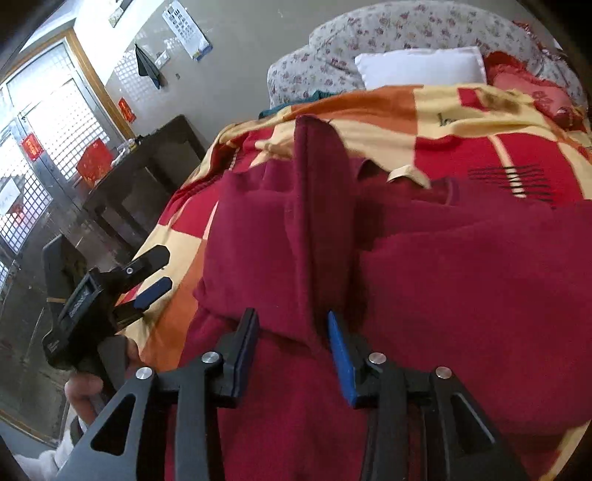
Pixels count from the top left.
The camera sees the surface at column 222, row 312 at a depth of 7.8 in.
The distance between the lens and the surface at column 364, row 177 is 8.6 in.
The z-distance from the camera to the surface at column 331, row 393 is 5.1 in.
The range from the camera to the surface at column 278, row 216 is 7.2 in.
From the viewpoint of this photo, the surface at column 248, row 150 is 15.7 in away.
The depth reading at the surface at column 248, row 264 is 7.2 in.
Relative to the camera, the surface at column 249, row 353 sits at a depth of 3.5 in.
